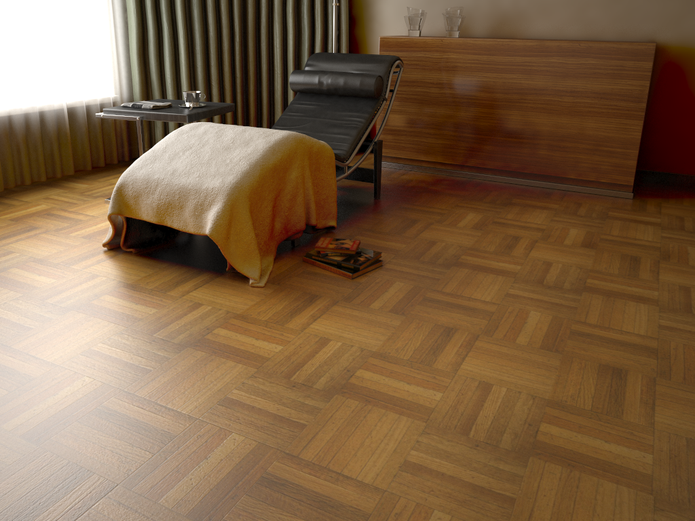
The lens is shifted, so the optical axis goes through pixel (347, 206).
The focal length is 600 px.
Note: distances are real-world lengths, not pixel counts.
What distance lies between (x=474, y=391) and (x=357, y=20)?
3.48 m

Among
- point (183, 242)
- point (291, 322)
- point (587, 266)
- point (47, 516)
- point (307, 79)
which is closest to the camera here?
point (47, 516)

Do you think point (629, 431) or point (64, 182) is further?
point (64, 182)

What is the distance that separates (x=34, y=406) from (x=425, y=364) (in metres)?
1.08

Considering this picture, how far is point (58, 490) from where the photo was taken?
1.29 m

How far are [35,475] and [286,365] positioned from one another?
2.25 ft

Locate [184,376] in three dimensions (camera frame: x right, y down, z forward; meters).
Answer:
(-0.46, 0.49, 1.71)

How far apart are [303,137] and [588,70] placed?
6.13 ft

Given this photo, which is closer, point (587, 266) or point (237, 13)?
point (587, 266)

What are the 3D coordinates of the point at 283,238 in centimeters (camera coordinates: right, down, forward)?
(-28, 14, 262)

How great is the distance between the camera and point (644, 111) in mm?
3419

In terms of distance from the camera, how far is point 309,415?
5.08 ft

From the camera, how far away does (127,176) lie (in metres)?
2.50

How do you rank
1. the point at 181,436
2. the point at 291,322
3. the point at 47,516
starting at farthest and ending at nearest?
the point at 291,322, the point at 181,436, the point at 47,516

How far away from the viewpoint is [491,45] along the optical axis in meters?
3.71

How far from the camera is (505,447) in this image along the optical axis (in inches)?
56.9

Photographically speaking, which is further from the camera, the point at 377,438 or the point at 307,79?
the point at 307,79

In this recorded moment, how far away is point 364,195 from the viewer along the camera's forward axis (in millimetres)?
3549

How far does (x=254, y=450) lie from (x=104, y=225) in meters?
1.88

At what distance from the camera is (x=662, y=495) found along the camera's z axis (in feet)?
4.28

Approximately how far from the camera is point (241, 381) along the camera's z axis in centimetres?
169

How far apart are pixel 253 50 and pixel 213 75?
34cm

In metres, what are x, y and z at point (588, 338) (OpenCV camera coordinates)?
(0.79, 0.43, 1.96)
